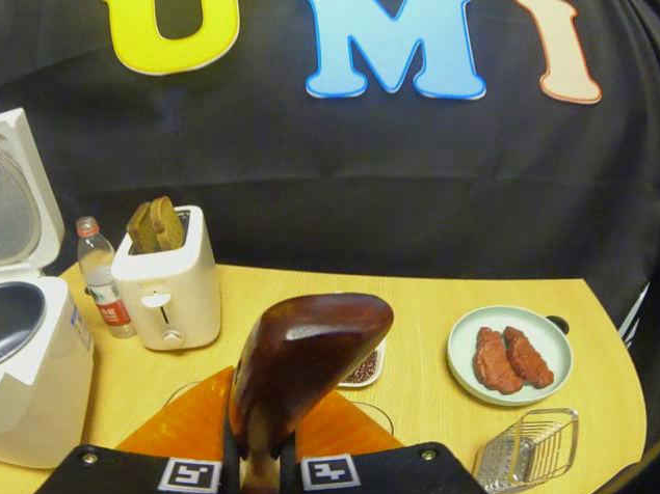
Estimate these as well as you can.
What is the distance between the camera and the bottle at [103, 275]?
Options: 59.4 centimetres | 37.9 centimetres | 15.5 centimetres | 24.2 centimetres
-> 37.9 centimetres
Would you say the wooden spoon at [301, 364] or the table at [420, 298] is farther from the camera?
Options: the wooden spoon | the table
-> the table
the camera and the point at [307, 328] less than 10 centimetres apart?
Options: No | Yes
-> Yes
